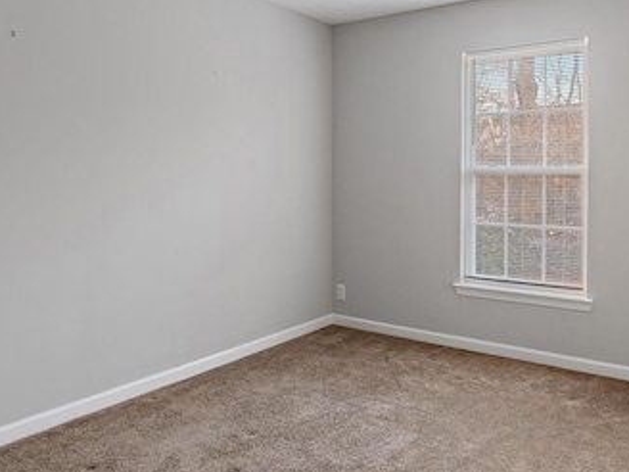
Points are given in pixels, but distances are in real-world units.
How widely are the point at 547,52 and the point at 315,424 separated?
9.26 feet

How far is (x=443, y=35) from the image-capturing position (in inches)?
169

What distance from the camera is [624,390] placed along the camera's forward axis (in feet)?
11.4

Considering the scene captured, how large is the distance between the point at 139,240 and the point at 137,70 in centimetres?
100

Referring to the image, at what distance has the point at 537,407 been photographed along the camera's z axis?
3.28m

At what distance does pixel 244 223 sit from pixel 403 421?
1806 mm

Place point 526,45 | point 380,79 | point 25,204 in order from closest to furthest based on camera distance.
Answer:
1. point 25,204
2. point 526,45
3. point 380,79

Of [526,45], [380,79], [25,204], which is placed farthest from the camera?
[380,79]

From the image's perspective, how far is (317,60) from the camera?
15.8ft

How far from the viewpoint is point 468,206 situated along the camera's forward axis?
172 inches

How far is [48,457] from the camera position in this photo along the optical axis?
115 inches

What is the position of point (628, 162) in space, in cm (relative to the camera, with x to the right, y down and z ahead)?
(197, -46, 354)

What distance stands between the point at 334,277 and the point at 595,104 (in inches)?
98.8

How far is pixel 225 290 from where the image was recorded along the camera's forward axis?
4169mm

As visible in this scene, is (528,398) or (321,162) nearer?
(528,398)

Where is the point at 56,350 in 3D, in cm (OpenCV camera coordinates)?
(-132, 58, 326)

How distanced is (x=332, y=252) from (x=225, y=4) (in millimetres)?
2184

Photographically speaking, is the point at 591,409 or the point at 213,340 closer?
the point at 591,409

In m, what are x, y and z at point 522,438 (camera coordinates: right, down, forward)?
(1.03, 0.99, 2.94)

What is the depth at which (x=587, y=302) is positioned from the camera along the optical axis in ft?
12.3

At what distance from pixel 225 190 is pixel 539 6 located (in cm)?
249

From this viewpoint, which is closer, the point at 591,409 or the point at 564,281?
the point at 591,409

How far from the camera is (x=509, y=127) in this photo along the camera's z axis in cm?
412
